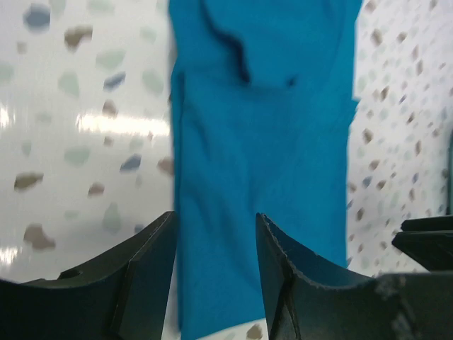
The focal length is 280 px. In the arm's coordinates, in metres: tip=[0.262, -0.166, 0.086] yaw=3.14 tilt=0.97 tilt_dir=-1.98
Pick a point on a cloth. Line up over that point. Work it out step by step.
Cloth: pixel (265, 105)
Spot straight below the gripper: (170, 205)
Error right in the image: about 0.086 m
Error up in the image: about 0.086 m
Image right, in the arm's axes = (cos(yaw), sin(yaw)) = (cos(3.14), sin(3.14)) = (-1.000, 0.002)
Image up, in the arm's axes = (-sin(yaw), cos(yaw)) = (-0.002, -1.000)
Move = error right * image right + error up * image up = 0.086 * (-1.000, 0.002) + 0.086 * (-0.002, -1.000) = (-0.086, -0.086) m
Goal = tip + move = (0.262, -0.166) + (-0.086, -0.086) = (0.176, -0.252) m
Distance to move = sqrt((-0.086)^2 + (-0.086)^2) = 0.122 m
Lined up before the move (within 0.02 m)? 0.122 >= 0.02, so no
